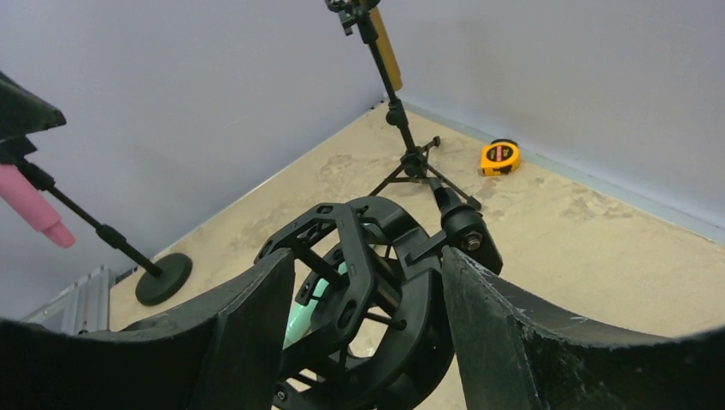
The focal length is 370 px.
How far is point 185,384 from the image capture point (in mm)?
67

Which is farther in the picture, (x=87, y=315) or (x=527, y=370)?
(x=87, y=315)

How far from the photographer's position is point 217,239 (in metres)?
0.717

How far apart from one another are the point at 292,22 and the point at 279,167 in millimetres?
315

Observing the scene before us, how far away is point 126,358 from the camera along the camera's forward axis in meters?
0.051

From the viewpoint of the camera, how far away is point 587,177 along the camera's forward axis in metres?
0.504

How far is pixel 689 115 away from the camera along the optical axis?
363mm

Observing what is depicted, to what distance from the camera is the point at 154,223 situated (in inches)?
31.30

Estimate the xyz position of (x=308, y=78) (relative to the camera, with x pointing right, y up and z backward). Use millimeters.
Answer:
(-135, 291, -816)

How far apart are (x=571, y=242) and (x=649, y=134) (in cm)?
14.6

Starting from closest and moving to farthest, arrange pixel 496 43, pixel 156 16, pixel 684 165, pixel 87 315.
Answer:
pixel 684 165
pixel 496 43
pixel 156 16
pixel 87 315

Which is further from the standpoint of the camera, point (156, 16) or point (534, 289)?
point (156, 16)

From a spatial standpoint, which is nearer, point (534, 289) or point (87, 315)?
point (534, 289)

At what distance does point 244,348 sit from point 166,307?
2.107 feet

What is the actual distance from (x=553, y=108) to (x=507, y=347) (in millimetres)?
505

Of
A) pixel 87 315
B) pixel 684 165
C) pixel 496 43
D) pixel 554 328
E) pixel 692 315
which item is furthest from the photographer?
pixel 87 315

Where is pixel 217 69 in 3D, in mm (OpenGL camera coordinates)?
(-296, 274, -720)

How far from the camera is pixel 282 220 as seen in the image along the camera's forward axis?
682 mm

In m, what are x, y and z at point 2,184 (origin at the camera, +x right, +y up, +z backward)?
(-0.444, 0.030, -0.444)

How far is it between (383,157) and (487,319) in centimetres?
62.8

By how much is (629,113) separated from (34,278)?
1.044m

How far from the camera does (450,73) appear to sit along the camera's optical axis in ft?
2.143

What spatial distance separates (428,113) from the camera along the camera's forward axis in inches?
30.10
